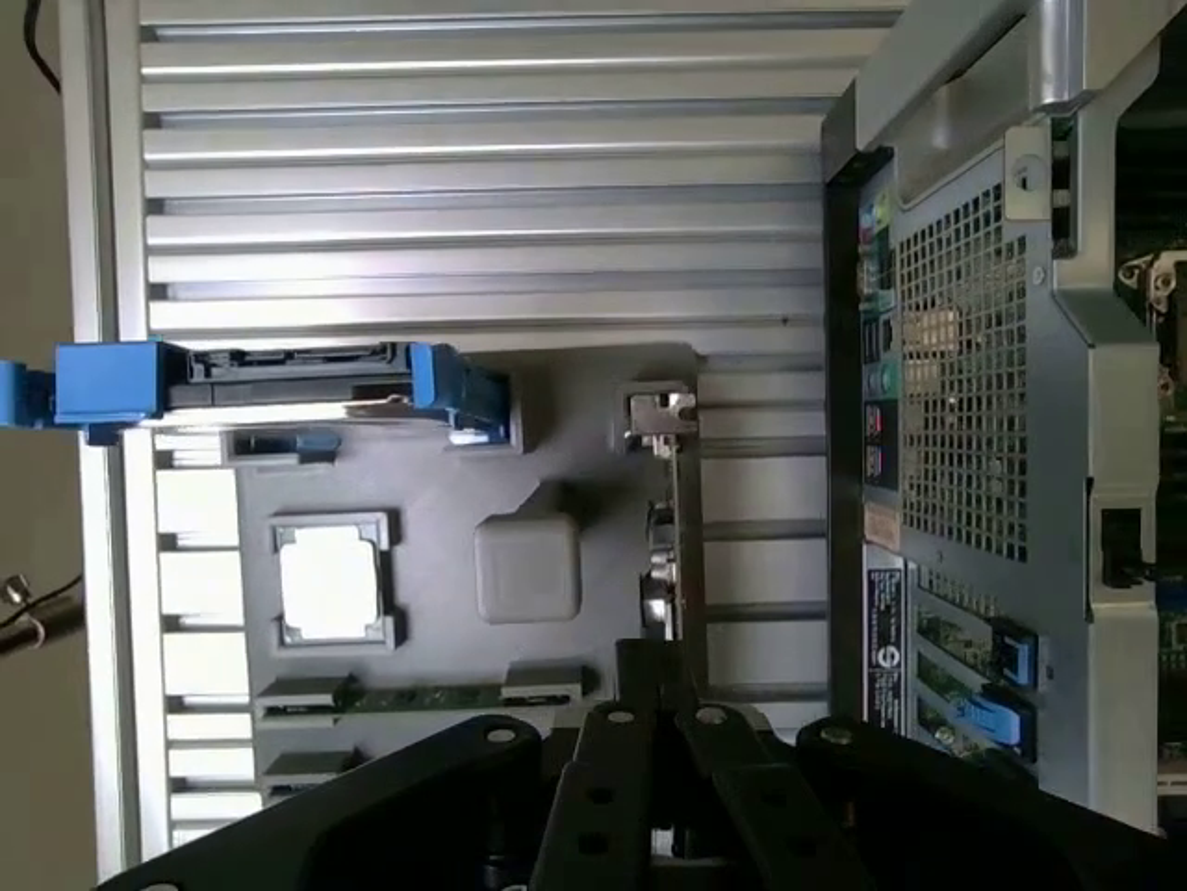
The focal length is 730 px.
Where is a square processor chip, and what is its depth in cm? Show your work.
Pixel: (336, 581)
Edge pixels: (325, 527), (334, 638)
Span in the image = √((334 - 325)² + (638 - 527)²) = 111 px
Real span ≈ 5.0 cm
Depth = focal length × real span / span in the image = 730 × 5.0 / 111 = 32.9 cm
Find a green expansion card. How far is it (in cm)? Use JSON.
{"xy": [672, 539], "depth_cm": 26.6}
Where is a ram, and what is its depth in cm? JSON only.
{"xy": [436, 697], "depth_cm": 32.8}
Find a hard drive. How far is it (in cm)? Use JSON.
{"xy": [280, 381], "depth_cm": 18.9}
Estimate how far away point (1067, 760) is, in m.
0.19
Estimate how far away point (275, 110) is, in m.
0.35
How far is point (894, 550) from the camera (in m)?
0.29
